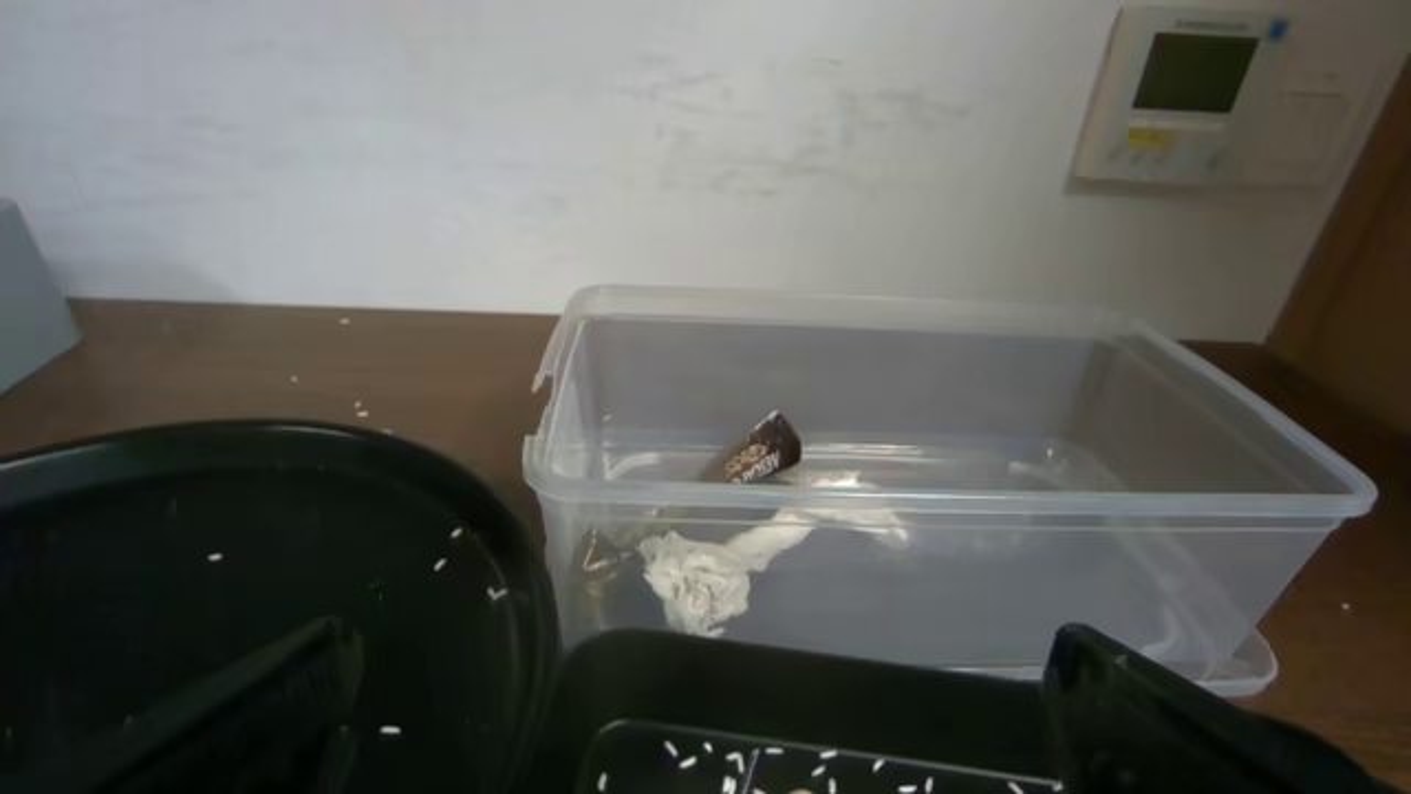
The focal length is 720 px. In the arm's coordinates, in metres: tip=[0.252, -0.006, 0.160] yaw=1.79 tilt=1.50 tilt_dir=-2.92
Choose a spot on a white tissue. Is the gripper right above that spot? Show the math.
White tissue: at (706, 578)
Going straight down, the gripper lands: below the image
Error right in the image: about 0.007 m
Error up in the image: about 0.136 m
Image right, in the arm's axes = (cos(yaw), sin(yaw)) = (cos(1.79), sin(1.79)) = (-0.217, 0.976)
Image up, in the arm's axes = (-sin(yaw), cos(yaw)) = (-0.976, -0.217)
Move = error right * image right + error up * image up = 0.007 * (-0.217, 0.976) + 0.136 * (-0.976, -0.217) = (-0.134, -0.023) m
New position = tip + move = (0.252, -0.006) + (-0.134, -0.023) = (0.118, -0.029) m
Distance to move = sqrt((-0.134)^2 + (-0.023)^2) = 0.136 m
Lined up (within 0.02 m)? 0.136 >= 0.02, so no
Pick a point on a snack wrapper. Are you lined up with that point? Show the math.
Snack wrapper: at (757, 451)
Going straight down, the gripper lands: below the image
Error right in the image: about 0.036 m
Error up in the image: about 0.261 m
Image right, in the arm's axes = (cos(yaw), sin(yaw)) = (cos(1.79), sin(1.79)) = (-0.217, 0.976)
Image up, in the arm's axes = (-sin(yaw), cos(yaw)) = (-0.976, -0.217)
Move = error right * image right + error up * image up = 0.036 * (-0.217, 0.976) + 0.261 * (-0.976, -0.217) = (-0.263, -0.022) m
New position = tip + move = (0.252, -0.006) + (-0.263, -0.022) = (-0.011, -0.028) m
Distance to move = sqrt((-0.263)^2 + (-0.022)^2) = 0.264 m
Lined up (within 0.02 m)? 0.264 >= 0.02, so no
